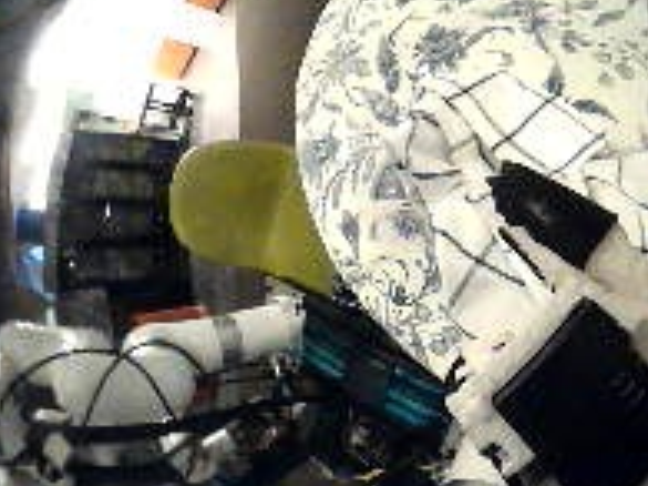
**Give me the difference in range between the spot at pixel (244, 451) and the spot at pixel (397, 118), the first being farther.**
16.1 centimetres

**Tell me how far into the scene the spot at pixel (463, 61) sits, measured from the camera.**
22.2 centimetres

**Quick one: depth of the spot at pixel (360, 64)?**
32.8 centimetres

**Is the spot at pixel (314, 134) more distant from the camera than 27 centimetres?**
yes

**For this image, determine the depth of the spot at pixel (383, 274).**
29.7 centimetres

